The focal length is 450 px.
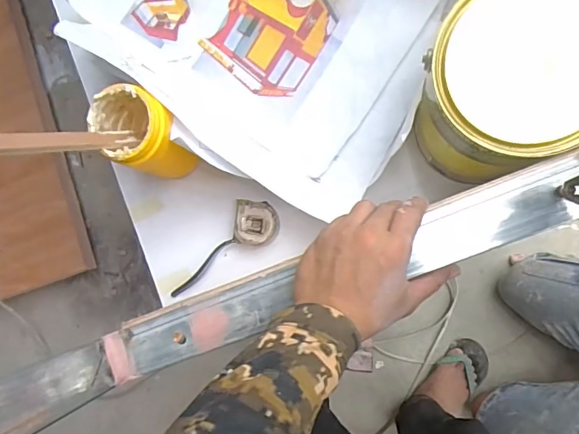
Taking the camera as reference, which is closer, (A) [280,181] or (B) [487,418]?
(A) [280,181]

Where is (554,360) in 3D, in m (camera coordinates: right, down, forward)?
(0.638, 0.346, 1.058)

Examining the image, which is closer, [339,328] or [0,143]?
[339,328]

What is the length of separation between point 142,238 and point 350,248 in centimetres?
38.7

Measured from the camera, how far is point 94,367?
0.400 m

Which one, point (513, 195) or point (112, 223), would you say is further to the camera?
point (112, 223)

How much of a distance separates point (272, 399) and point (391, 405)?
0.994 meters

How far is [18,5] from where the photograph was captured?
127.2 cm

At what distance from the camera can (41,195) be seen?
1.282 m

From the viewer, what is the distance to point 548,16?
50.0 centimetres

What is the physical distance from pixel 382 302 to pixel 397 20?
0.379m

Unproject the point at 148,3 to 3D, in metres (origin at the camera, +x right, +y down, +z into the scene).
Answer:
(-0.185, -0.279, 0.607)

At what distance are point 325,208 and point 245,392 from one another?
1.019 ft

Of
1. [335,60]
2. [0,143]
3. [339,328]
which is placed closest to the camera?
[339,328]

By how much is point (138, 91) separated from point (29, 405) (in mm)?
341

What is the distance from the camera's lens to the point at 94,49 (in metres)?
0.529

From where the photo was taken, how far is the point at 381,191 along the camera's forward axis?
0.569m

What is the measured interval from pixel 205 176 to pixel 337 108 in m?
0.215

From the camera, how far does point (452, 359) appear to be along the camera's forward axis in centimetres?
110.5

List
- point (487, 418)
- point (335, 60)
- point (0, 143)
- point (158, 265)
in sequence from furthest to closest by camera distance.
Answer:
1. point (487, 418)
2. point (158, 265)
3. point (335, 60)
4. point (0, 143)

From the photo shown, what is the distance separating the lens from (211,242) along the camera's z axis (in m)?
0.672

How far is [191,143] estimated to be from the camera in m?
0.537

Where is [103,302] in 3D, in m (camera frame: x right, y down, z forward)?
(-0.531, 0.246, 1.264)
